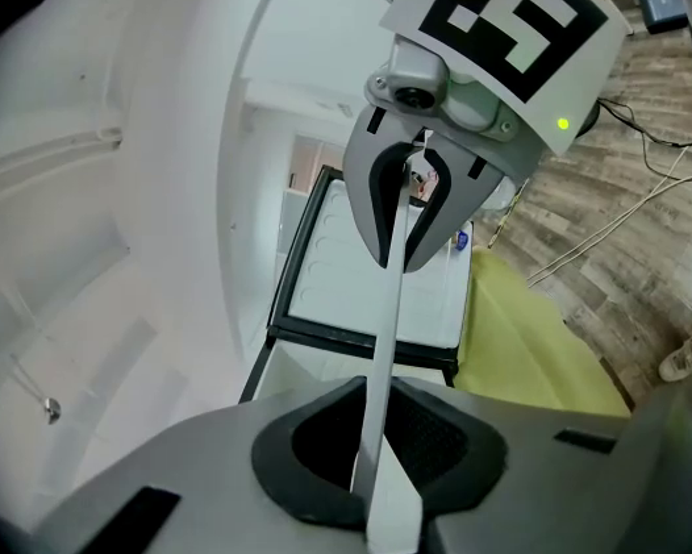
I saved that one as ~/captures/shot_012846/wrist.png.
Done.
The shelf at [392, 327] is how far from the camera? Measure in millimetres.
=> ~102 millimeters
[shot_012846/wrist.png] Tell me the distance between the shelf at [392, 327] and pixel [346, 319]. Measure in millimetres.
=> ~326 millimeters
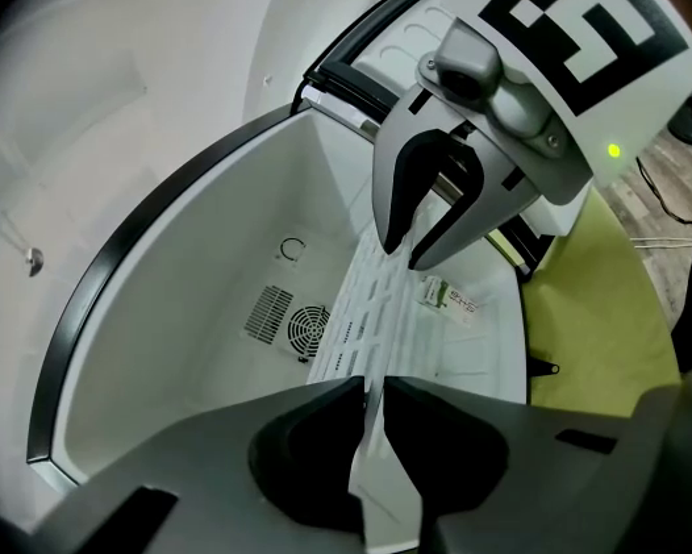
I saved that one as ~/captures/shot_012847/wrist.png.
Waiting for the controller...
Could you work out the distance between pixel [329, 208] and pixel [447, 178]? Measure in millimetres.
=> ~187 millimeters
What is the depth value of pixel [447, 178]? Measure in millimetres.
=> ~223 millimeters
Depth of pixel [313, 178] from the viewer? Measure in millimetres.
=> ~278 millimeters
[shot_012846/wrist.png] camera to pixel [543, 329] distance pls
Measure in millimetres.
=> ~339 millimeters
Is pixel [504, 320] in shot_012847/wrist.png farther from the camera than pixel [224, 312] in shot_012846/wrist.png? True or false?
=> False
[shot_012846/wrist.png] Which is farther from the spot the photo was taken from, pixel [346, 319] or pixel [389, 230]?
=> Pixel [346, 319]
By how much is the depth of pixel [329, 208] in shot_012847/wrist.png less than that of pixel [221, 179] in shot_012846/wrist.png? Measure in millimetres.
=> 1063 millimeters
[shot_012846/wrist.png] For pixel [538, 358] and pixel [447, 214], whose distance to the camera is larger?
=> Pixel [538, 358]
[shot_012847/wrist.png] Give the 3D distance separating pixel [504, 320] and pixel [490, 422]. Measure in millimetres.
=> ~314 millimeters
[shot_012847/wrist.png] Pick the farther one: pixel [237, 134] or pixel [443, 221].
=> Pixel [237, 134]
